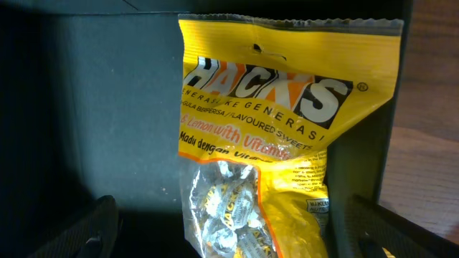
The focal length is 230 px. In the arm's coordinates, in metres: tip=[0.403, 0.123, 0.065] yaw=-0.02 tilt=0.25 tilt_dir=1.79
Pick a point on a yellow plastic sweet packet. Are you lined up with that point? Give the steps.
Yellow plastic sweet packet: pixel (287, 79)
Spot straight below the gripper: (230, 187)
Offset right in the image ≈ 0.025 m
Offset up in the image ≈ 0.055 m
Image right, in the arm's axes = (cos(yaw), sin(yaw)) = (cos(-0.02), sin(-0.02)) = (1.000, -0.020)
Image up, in the arm's axes = (-sin(yaw), cos(yaw)) = (0.020, 1.000)
Move = offset right · image right + offset up · image up = 0.025 · (1.000, -0.020) + 0.055 · (0.020, 1.000) = (0.026, 0.054) m
New position = tip + move = (0.403, 0.123) + (0.026, 0.054) = (0.429, 0.177) m
Length of the move = √(0.026² + 0.054²) = 0.060 m
Lined up (within 0.02 m)? 0.060 ≥ 0.02, so no
